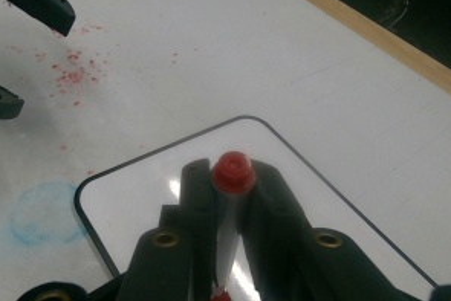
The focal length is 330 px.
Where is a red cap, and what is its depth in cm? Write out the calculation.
Position in the image: (233, 173)
Edge pixels: (213, 172), (254, 172)
Apparent size = 254 - 213 = 41 px
True size ≈ 1.1 cm
Distance from the camera = focal length · true size / apparent size = 330 · 1.1 / 41 = 8.9 cm
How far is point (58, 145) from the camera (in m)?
0.230
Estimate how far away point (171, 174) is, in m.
0.226
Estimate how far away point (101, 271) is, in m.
0.183
